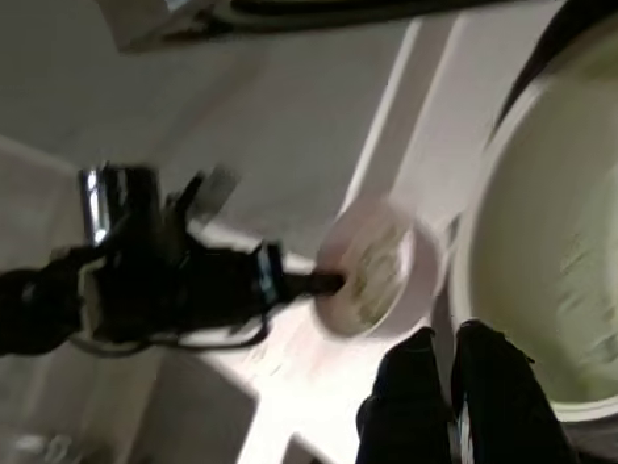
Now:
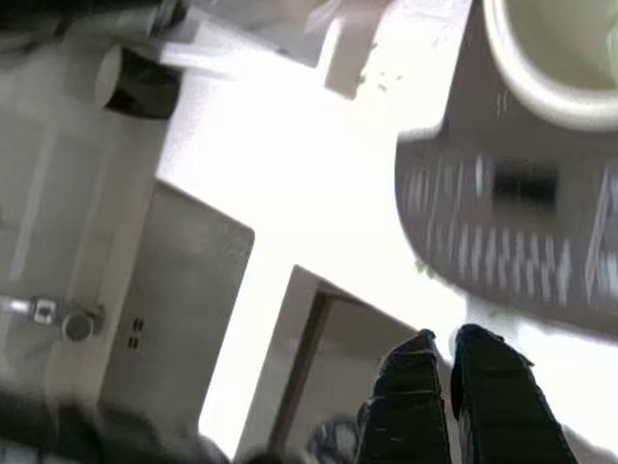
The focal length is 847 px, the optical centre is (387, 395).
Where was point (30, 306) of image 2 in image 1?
[45, 443]
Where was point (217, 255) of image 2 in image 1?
[223, 400]
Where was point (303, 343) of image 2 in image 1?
out of view
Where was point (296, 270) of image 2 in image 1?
[295, 436]
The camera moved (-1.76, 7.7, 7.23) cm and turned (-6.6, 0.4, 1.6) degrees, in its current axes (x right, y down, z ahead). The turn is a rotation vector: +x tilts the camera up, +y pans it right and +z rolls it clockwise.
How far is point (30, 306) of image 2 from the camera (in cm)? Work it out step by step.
Same point in image 1: (45, 443)
Lens distortion: small
Without the rotation = (45, 443) rotated by (6.6, -0.4, -1.6) degrees = (38, 355)
Disparity in y = 355 - 306 = 49 px
Pixels from centre = 355 - 395 = -40 px
Depth = (focal length × move down - pixels from centre × move ahead) / disparity = (847 × 7.7 - (-40) × 7.23) / 49 = (6521.9 - (-289.2)) / 49 = 6811.1 / 49 = 139.0 cm
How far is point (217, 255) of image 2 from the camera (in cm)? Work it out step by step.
Same point in image 1: (223, 400)
Lens distortion: small
Without the rotation = (223, 400) rotated by (6.6, -0.4, -1.6) degrees = (215, 307)
Disparity in y = 307 - 255 = 52 px
Pixels from centre = 307 - 395 = -88 px
Depth = (focal length × move down - pixels from centre × move ahead) / disparity = (847 × 7.7 - (-88) × 7.23) / 52 = (6521.9 - (-636.24)) / 52 = 7158.14 / 52 = 137.7 cm
